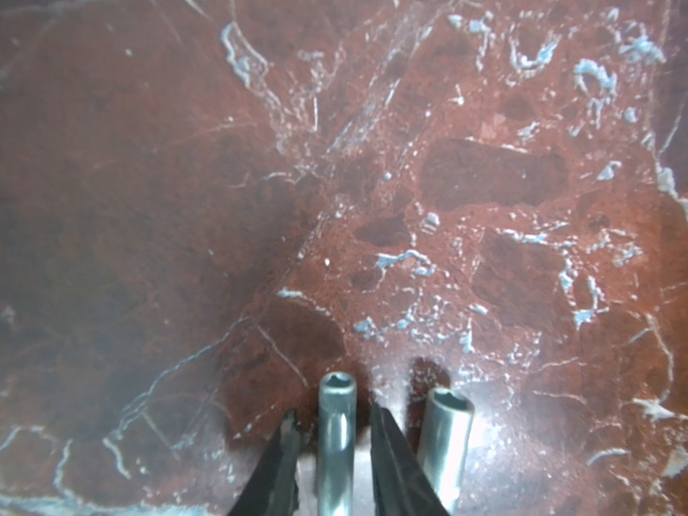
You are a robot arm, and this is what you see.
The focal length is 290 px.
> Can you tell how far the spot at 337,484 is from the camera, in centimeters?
Approx. 9.1 cm.
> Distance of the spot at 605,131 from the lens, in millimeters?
Approx. 104 mm.
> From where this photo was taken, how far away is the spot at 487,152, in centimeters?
Approx. 9.9 cm.
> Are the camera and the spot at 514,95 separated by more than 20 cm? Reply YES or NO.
NO.
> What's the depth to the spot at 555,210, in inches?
Approx. 4.1 in.
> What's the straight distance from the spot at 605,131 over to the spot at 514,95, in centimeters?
Approx. 3.7 cm.
